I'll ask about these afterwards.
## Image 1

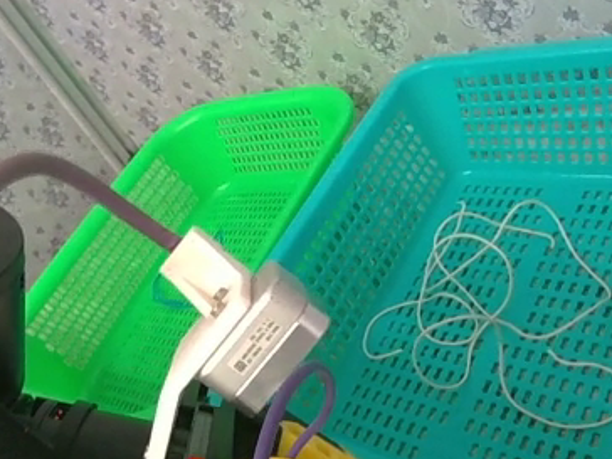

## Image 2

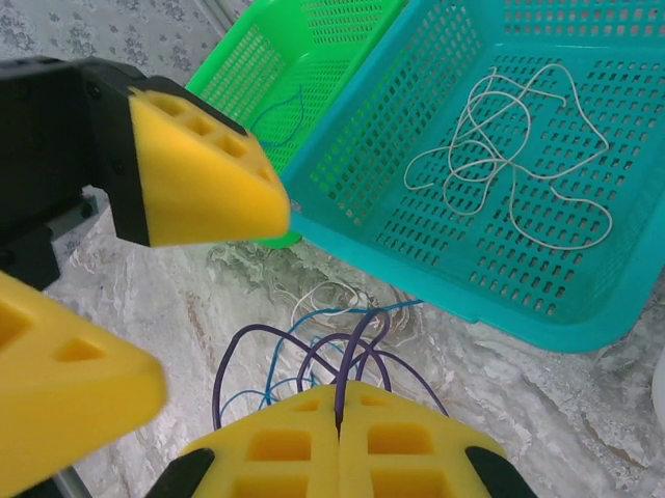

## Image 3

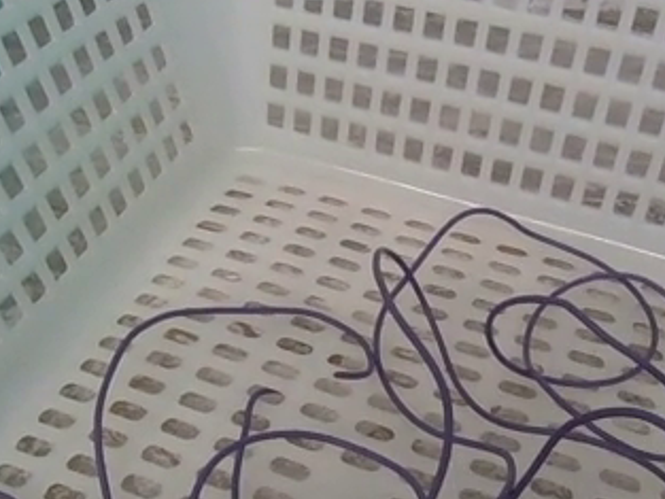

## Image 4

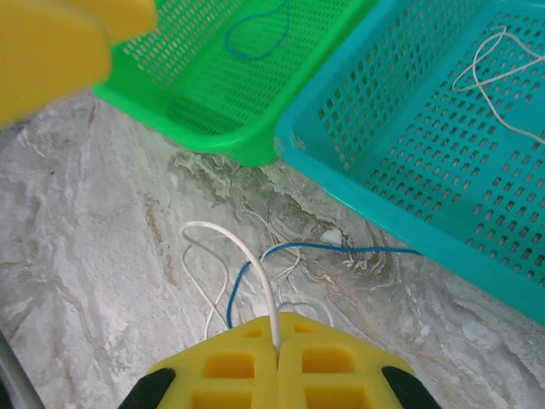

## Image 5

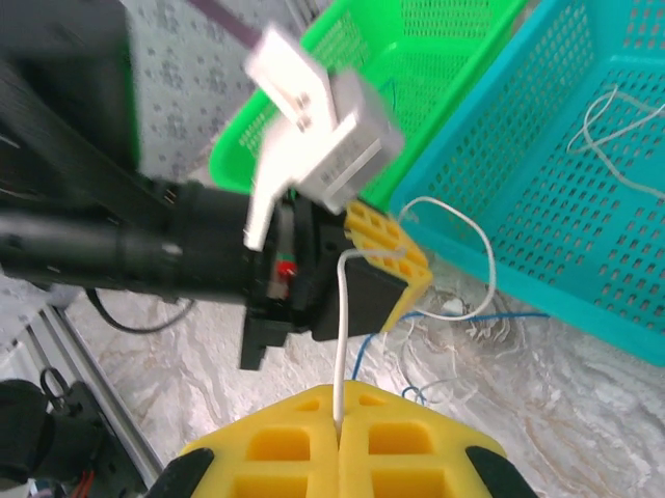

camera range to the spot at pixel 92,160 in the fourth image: 44.9 cm.
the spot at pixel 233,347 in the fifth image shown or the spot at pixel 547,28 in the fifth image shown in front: The spot at pixel 547,28 in the fifth image shown.
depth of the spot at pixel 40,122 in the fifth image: 11.5 cm.
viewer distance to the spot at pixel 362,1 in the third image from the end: 28.4 cm.
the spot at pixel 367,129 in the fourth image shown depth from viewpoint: 30.7 cm.
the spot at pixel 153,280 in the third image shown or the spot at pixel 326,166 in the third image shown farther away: The spot at pixel 326,166 in the third image shown.
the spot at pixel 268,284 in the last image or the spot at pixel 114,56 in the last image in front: The spot at pixel 114,56 in the last image.
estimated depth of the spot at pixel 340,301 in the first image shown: 50.2 cm.
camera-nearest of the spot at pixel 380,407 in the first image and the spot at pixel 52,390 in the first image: The spot at pixel 380,407 in the first image.
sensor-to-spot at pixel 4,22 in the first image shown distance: 84.9 cm.
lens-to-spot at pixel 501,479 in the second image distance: 5.5 cm.
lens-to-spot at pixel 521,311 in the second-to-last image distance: 15.5 cm.
